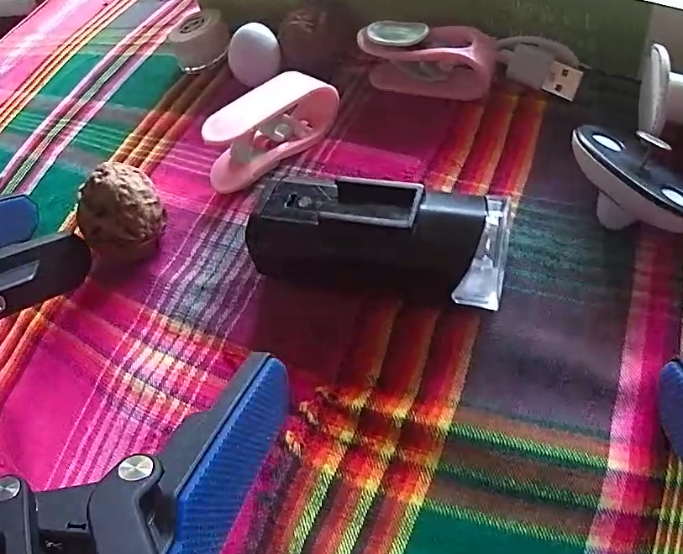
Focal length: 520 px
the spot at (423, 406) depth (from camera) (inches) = 4.6
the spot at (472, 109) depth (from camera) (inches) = 6.6
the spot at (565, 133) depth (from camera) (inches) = 6.1
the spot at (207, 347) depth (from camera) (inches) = 5.4
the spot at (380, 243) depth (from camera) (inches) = 4.8
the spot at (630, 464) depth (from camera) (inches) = 3.8
